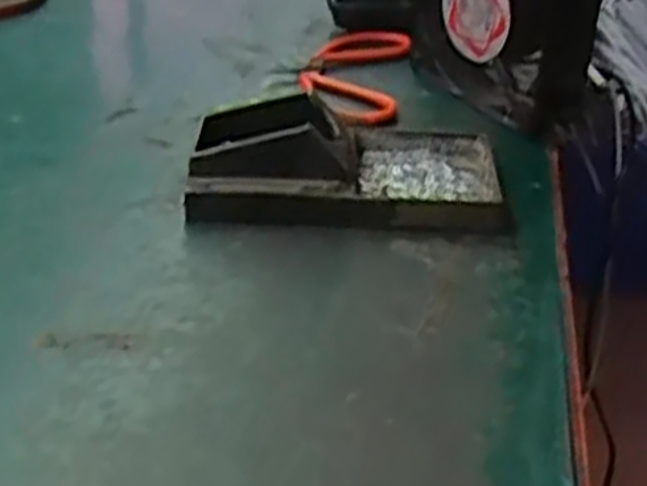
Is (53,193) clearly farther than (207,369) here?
Yes

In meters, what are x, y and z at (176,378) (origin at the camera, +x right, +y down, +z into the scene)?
(-0.060, 0.055, 0.382)

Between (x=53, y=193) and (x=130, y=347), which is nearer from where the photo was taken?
(x=130, y=347)

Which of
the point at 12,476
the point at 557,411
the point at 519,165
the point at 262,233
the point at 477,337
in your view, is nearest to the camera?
the point at 12,476

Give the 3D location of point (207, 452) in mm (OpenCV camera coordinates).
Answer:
(-42, 76, 346)

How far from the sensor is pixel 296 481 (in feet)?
1.107

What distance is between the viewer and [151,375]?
38.4cm

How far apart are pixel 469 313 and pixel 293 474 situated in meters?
0.123

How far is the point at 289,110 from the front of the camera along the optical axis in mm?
501

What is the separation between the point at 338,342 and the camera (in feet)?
1.323

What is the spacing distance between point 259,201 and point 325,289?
0.207ft

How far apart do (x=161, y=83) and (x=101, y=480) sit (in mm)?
352

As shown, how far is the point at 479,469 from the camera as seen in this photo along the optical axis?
0.346 meters

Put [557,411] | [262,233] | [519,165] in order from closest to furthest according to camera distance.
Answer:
[557,411] → [262,233] → [519,165]

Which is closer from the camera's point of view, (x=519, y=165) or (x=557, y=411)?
(x=557, y=411)

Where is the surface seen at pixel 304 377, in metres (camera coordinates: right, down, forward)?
(-0.008, 0.054, 0.385)

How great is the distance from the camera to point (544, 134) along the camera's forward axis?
56.2cm

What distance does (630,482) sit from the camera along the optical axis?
126.2cm

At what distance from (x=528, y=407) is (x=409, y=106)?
0.964 ft

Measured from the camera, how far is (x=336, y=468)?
34.2cm

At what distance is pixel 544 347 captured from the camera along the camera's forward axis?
40.5 cm

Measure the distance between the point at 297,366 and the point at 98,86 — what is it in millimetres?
305

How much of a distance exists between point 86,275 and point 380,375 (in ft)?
0.487
